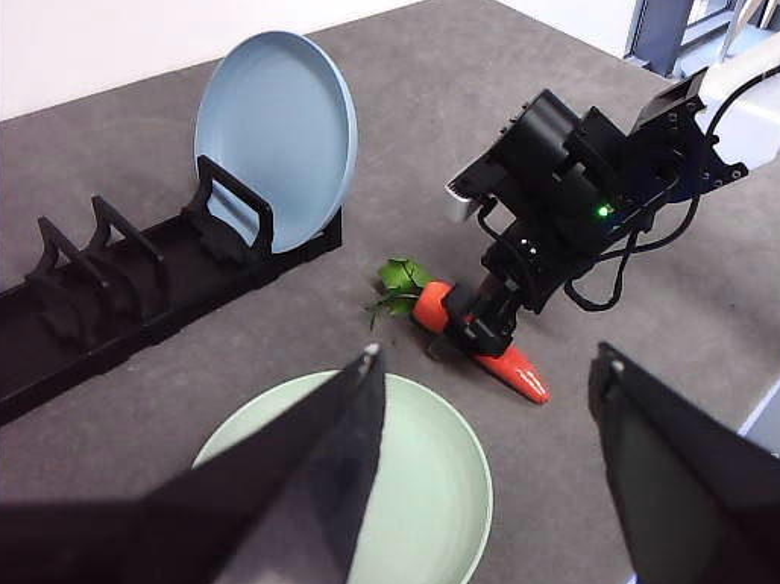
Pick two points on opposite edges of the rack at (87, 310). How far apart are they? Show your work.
True size ≈ 12.5 cm
Opposite edges: (104, 198), (174, 333)
Size in the image = √((174 − 104)² + (333 − 198)²) = 152 px
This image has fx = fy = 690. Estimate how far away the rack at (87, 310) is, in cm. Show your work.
Depth = focal length × true size ÷ size in the image = 690 × 12.5 ÷ 152 = 56.7 cm
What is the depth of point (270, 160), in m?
0.64
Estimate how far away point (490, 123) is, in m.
0.89
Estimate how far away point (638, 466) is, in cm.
10.3
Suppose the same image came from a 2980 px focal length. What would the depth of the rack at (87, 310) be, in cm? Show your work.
Depth = focal length × true size ÷ size in the image = 2980 × 12.5 ÷ 152 = 245.1 cm
